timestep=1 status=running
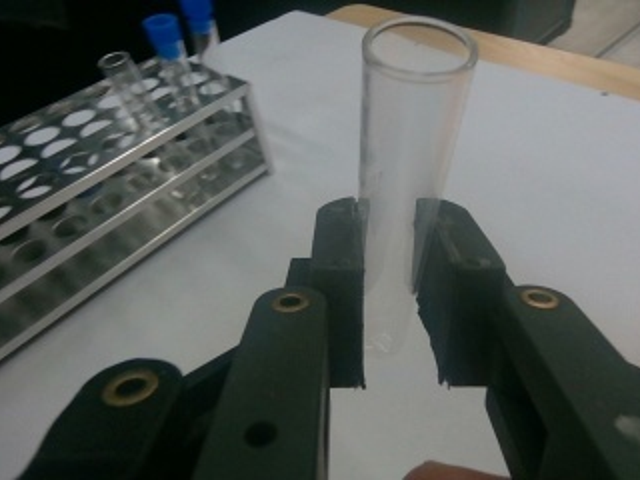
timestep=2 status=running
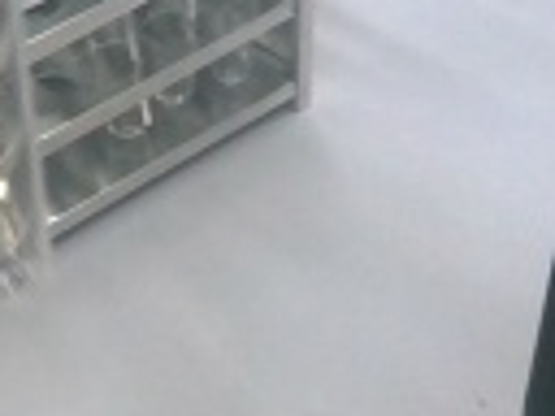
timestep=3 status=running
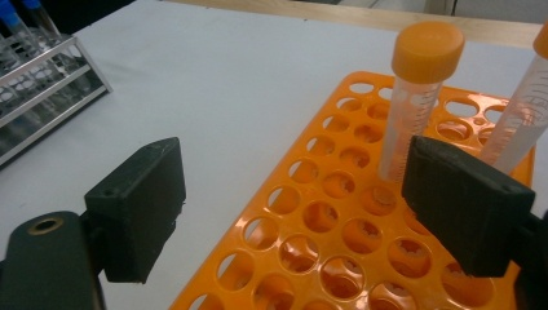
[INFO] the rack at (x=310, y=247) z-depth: 14.0cm
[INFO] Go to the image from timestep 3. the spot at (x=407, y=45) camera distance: 9.3cm
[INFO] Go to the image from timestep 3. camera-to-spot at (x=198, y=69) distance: 36.2cm
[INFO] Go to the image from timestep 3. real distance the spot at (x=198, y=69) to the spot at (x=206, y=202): 20.7cm
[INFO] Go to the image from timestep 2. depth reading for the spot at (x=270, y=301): 26.3cm
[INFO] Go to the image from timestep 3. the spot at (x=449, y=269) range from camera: 12.3cm
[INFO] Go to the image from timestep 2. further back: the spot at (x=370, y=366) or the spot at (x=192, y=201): the spot at (x=192, y=201)
